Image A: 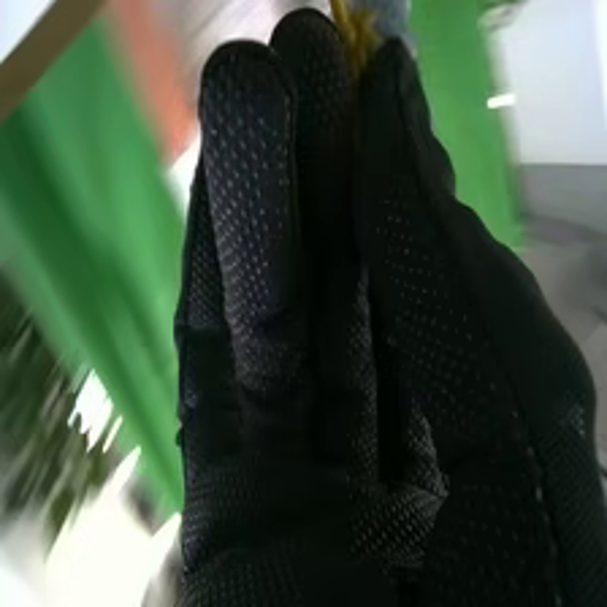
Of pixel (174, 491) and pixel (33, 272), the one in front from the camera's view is pixel (33, 272).
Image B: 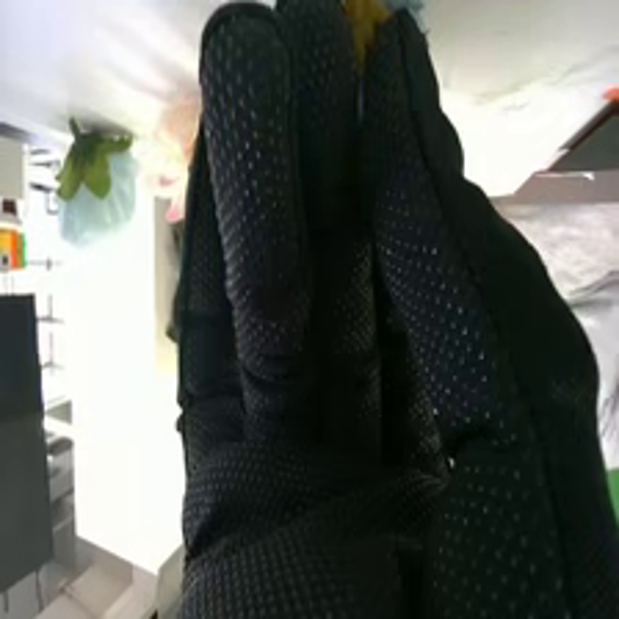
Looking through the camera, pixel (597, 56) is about 10cm away.
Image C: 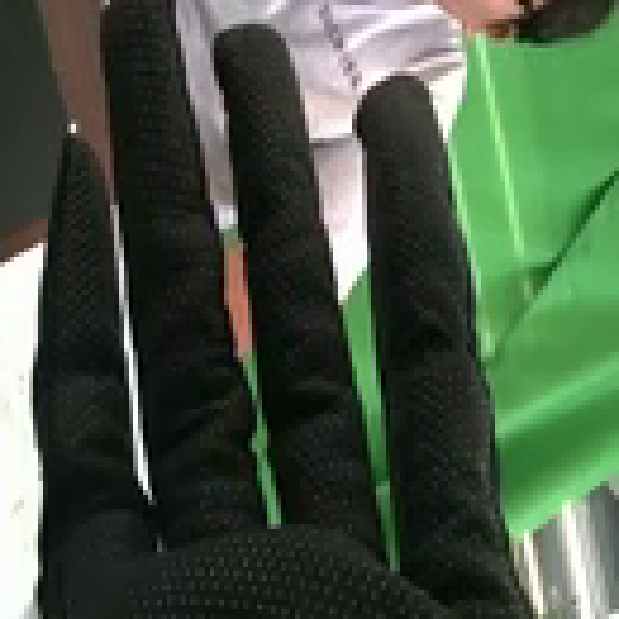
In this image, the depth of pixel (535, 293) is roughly 153cm.
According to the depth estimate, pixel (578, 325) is 154cm from the camera.
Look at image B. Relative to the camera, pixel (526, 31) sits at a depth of 10cm.
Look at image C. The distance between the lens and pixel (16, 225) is 30cm.
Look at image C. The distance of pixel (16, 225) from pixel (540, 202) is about 146cm.
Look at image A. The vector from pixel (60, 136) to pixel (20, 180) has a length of 18cm.
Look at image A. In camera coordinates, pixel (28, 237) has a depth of 123cm.
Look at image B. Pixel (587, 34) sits 9cm from the camera.
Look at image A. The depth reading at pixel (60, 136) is 123cm.
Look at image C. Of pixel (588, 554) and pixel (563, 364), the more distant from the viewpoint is pixel (588, 554).
